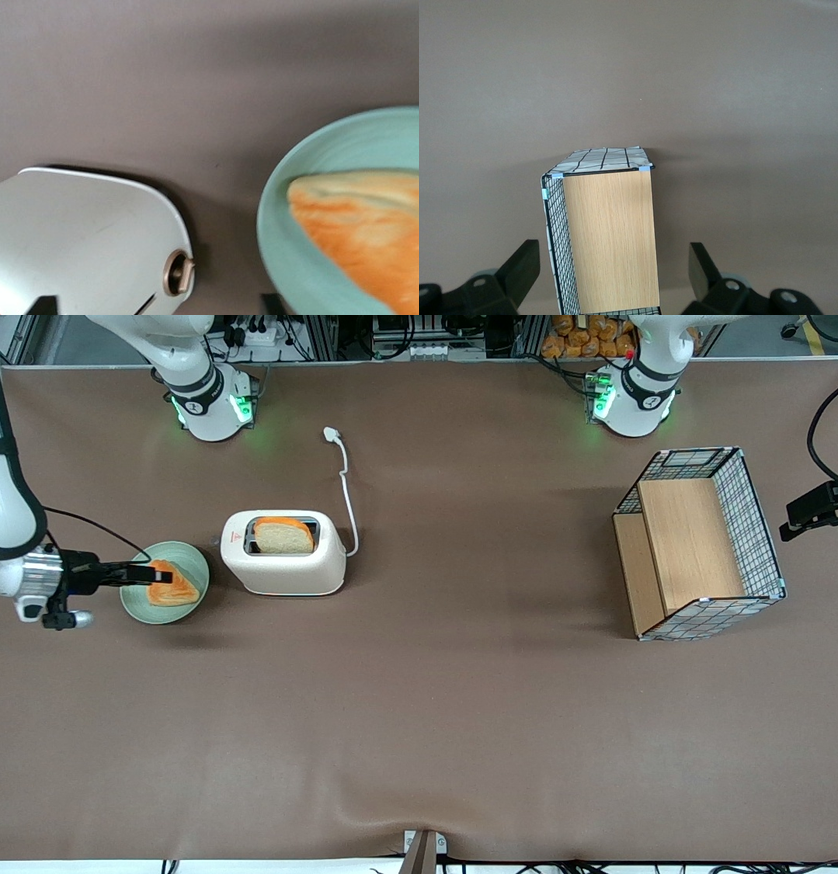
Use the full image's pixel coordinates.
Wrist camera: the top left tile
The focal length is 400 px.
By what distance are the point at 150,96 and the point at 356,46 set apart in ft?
0.544

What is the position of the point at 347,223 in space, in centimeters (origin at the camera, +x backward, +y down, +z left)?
(-25.3, 4.1, -8.5)

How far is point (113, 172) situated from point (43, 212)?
3.38 inches

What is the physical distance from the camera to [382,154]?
0.864ft

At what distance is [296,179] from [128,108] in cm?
15.8

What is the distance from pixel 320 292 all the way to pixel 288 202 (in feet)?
0.261

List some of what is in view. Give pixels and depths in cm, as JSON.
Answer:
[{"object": "toasted triangle", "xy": [397, 242], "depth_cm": 23.7}, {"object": "round knob", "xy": [180, 273], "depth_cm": 33.7}, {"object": "green plate", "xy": [283, 206], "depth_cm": 30.6}]

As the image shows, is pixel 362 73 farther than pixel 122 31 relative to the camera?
No

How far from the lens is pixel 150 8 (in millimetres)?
308

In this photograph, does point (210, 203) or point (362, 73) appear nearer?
point (362, 73)

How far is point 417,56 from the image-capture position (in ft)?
0.787

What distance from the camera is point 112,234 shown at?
0.299m

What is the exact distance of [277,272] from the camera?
318 millimetres

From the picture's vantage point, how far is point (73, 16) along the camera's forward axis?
34.4 cm

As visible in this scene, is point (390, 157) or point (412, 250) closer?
point (412, 250)

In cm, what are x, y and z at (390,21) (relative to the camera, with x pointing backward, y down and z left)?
(-24.0, -7.9, -10.5)

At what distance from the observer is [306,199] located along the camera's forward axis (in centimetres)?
27.1

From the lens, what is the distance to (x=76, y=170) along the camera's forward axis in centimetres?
41.7
